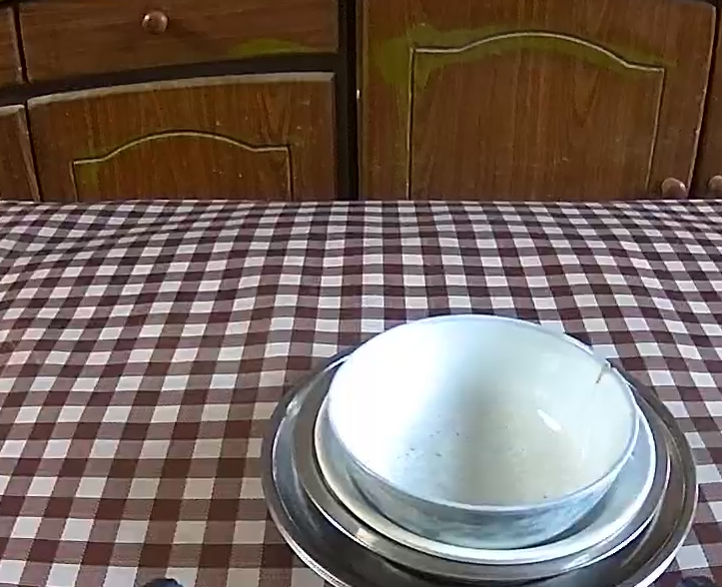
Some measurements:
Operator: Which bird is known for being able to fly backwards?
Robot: The hummingbird is known for being able to fly backwards.
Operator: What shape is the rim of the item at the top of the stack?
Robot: Round
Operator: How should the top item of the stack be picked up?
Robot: Grip it gently by the rim and lift it straight up so the dishes beneath don't shift.
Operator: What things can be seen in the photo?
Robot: White bowl, stacked dishes, checked tablecloth, wooden cabinets
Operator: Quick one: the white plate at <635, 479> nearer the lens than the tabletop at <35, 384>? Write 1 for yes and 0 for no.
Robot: 1
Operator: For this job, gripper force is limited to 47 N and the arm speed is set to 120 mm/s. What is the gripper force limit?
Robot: 47 N
